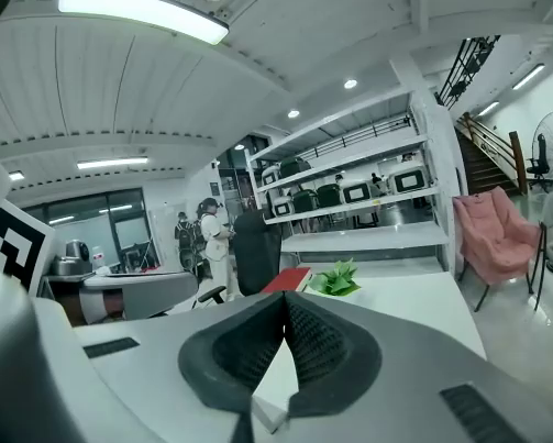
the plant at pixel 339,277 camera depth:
0.5 metres
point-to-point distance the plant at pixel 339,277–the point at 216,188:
5.4 metres
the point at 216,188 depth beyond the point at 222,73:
3.7 metres
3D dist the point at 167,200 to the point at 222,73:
3.6 metres
